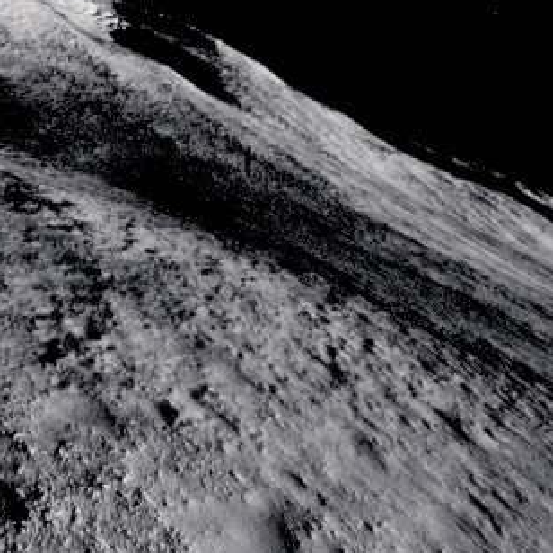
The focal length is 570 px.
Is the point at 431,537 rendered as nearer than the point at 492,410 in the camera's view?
Yes

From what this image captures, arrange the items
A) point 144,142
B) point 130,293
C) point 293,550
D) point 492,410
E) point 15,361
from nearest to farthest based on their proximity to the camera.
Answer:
point 293,550 → point 15,361 → point 130,293 → point 492,410 → point 144,142

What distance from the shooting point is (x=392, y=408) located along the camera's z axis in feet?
45.9

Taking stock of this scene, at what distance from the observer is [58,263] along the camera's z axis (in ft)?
43.5

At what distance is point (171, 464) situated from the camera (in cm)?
722

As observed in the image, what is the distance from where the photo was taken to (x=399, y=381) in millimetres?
16802

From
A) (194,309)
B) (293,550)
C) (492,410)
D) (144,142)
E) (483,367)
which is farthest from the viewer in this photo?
(144,142)

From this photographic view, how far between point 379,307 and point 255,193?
121 ft

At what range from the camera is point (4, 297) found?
9702 millimetres

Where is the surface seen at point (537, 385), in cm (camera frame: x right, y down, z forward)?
(1059, 422, 2506)

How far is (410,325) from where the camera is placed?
2714 cm

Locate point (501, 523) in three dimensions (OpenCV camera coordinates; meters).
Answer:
(3.70, 4.00, 10.47)

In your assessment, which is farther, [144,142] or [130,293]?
[144,142]

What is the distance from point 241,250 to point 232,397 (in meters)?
21.6

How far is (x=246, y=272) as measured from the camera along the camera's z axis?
2445 centimetres

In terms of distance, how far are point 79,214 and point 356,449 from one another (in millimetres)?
15625

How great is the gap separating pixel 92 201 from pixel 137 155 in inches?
1355

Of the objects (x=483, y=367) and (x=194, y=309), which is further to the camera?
(x=483, y=367)

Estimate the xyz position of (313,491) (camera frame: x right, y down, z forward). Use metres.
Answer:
(0.47, 2.84, 8.32)

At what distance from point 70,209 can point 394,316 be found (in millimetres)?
15398

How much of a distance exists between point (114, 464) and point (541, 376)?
983 inches

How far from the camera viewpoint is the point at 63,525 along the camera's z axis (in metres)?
5.38

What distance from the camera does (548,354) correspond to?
3457 centimetres
